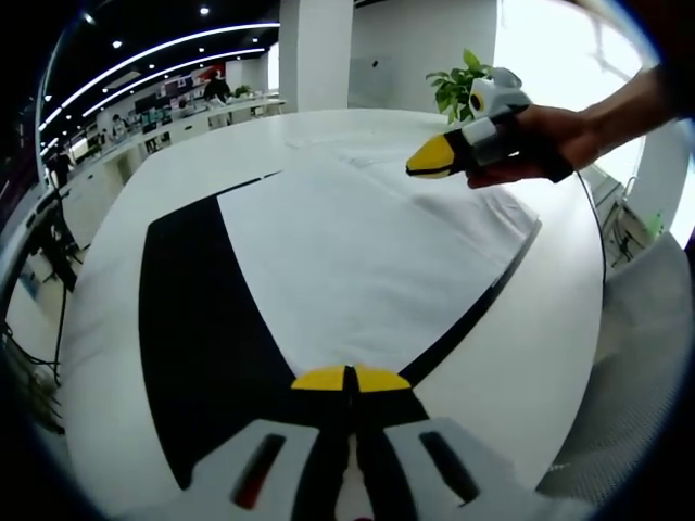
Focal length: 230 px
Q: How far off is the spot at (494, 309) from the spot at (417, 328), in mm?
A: 73mm.
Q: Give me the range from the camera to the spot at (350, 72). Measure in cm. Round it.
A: 270cm.
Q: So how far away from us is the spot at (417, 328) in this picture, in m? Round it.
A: 0.14m.
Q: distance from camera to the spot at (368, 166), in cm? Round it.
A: 32cm.
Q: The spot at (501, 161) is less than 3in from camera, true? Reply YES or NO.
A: NO.
